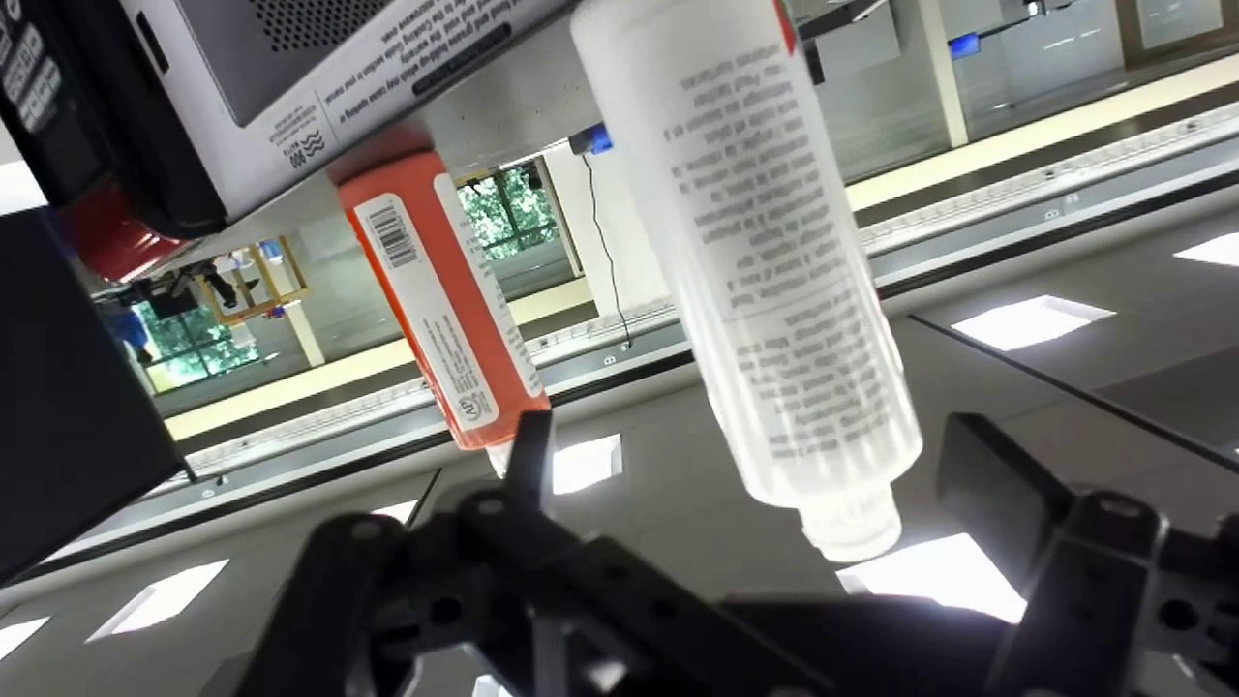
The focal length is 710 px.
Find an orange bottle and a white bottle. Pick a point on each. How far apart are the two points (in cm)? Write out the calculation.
Orange bottle: at (439, 300), depth ≈ 31.9 cm
White bottle: at (765, 261), depth ≈ 16.6 cm
Difference across the image ≈ 11.5 cm
Depth difference = 31.9 - 16.6 = 15.3 cm
Straight-line distance = sqrt(difference across the image^2 + depth difference^2) = sqrt(11.5^2 + 15.3^2) = 19.1 cm
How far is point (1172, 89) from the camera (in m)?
4.63
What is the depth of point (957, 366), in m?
3.46
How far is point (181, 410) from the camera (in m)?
4.74
